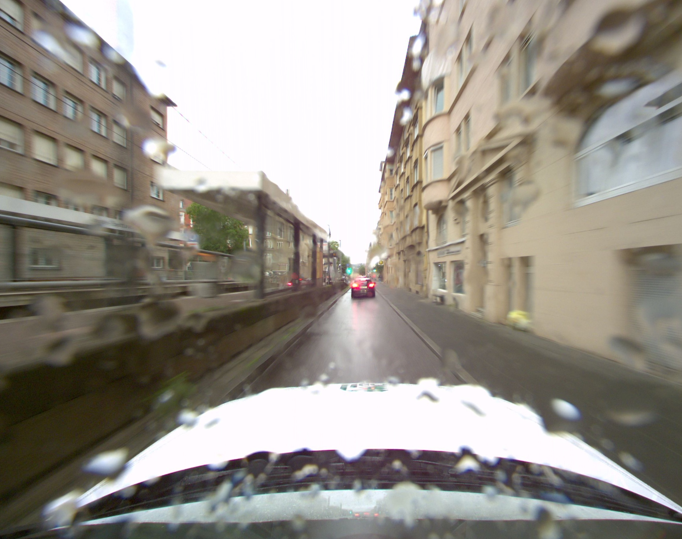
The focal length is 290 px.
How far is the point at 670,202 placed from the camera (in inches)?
143

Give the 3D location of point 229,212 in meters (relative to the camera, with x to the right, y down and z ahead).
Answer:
(-3.17, -1.61, 8.50)

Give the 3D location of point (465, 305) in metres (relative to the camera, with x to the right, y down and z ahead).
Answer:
(4.89, 1.41, 10.92)

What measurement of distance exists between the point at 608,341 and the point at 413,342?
3524 mm

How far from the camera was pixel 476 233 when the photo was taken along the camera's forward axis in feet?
34.4

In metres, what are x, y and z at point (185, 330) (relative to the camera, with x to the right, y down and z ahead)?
(-1.82, 0.71, 3.50)

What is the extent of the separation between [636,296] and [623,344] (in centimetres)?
82

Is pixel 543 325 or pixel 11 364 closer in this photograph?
pixel 11 364

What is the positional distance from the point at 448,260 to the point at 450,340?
8348 millimetres

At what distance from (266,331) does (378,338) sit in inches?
106

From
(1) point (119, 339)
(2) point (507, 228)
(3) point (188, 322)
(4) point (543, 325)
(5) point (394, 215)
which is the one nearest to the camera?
(1) point (119, 339)

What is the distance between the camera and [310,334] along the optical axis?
25.8ft

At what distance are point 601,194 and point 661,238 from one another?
147 cm

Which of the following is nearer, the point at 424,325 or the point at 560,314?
the point at 560,314

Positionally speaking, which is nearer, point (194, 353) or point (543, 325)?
point (194, 353)

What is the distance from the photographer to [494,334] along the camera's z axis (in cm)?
676

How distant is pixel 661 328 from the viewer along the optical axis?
397cm

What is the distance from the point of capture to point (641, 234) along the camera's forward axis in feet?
13.2

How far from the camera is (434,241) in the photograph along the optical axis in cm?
1654

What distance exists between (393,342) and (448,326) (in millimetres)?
2302

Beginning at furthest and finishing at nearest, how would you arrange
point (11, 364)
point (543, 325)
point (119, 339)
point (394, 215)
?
1. point (394, 215)
2. point (543, 325)
3. point (119, 339)
4. point (11, 364)

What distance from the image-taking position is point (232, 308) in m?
5.13

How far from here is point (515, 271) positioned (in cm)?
764
